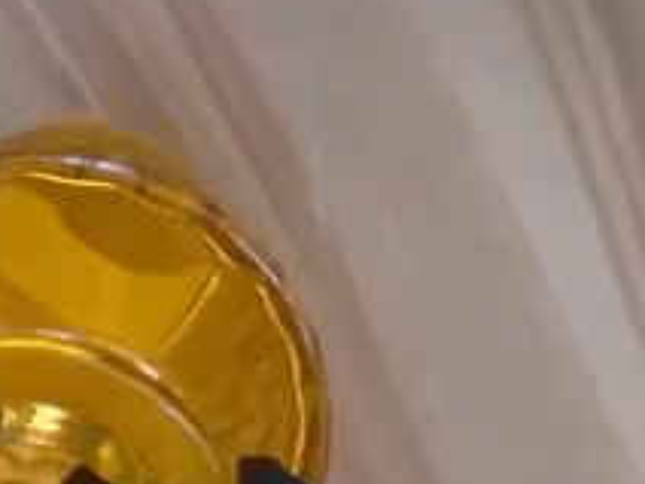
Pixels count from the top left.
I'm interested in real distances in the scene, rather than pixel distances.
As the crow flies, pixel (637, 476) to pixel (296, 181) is 0.10 metres.
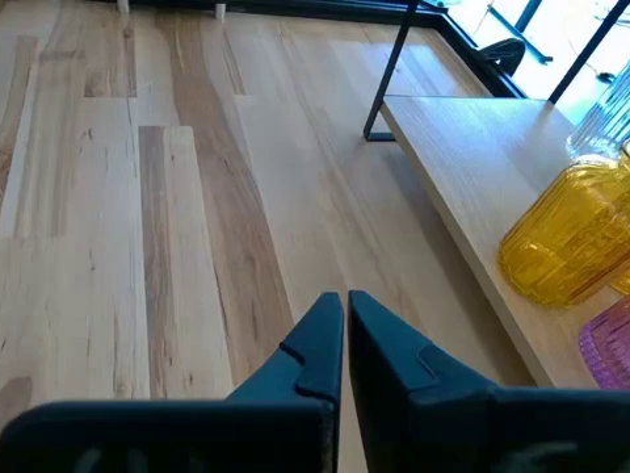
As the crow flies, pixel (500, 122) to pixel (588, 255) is 0.20 metres.
